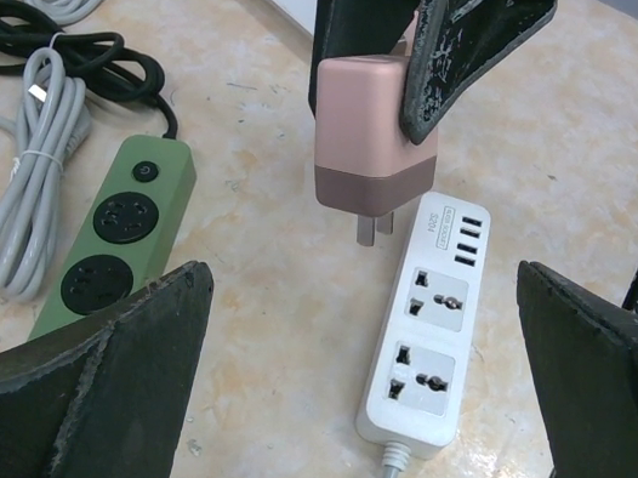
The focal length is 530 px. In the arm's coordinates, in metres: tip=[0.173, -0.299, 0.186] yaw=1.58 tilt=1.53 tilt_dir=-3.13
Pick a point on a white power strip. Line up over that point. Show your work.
White power strip: at (409, 413)
Where the gripper would land: (325, 435)
Error right in the image ≈ 0.040 m
Error up in the image ≈ 0.005 m
Image right, in the arm's axes = (cos(yaw), sin(yaw)) = (cos(1.58), sin(1.58)) = (-0.009, 1.000)
Image up, in the arm's axes = (-sin(yaw), cos(yaw)) = (-1.000, -0.009)
Move = error right · image right + error up · image up = 0.040 · (-0.009, 1.000) + 0.005 · (-1.000, -0.009) = (-0.005, 0.040) m
Goal = tip + move = (0.173, -0.299) + (-0.005, 0.040) = (0.168, -0.259) m
Length of the move = √((-0.005)² + 0.040²) = 0.040 m
Already lined up (within 0.02 m)? 0.040 ≥ 0.02, so no
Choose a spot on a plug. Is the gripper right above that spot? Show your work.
Plug: at (374, 168)
Where the gripper would land: (325, 435)
Error right in the image ≈ 0.001 m
Error up in the image ≈ 0.026 m
Image right, in the arm's axes = (cos(yaw), sin(yaw)) = (cos(1.58), sin(1.58)) = (-0.009, 1.000)
Image up, in the arm's axes = (-sin(yaw), cos(yaw)) = (-1.000, -0.009)
Move = error right · image right + error up · image up = 0.001 · (-0.009, 1.000) + 0.026 · (-1.000, -0.009) = (-0.026, 0.001) m
Goal = tip + move = (0.173, -0.299) + (-0.026, 0.001) = (0.147, -0.298) m
Length of the move = √((-0.026)² + 0.001²) = 0.026 m
Lined up (within 0.02 m)? 0.026 ≥ 0.02, so no
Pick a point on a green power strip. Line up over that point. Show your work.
Green power strip: at (120, 250)
Where the gripper would land: (325, 435)
Error right in the image ≈ -0.124 m
Error up in the image ≈ 0.086 m
Image right, in the arm's axes = (cos(yaw), sin(yaw)) = (cos(1.58), sin(1.58)) = (-0.009, 1.000)
Image up, in the arm's axes = (-sin(yaw), cos(yaw)) = (-1.000, -0.009)
Move = error right · image right + error up · image up = -0.124 · (-0.009, 1.000) + 0.086 · (-1.000, -0.009) = (-0.085, -0.125) m
Goal = tip + move = (0.173, -0.299) + (-0.085, -0.125) = (0.088, -0.424) m
Length of the move = √((-0.085)² + (-0.125)²) = 0.151 m
Already lined up (within 0.02 m)? 0.151 ≥ 0.02, so no
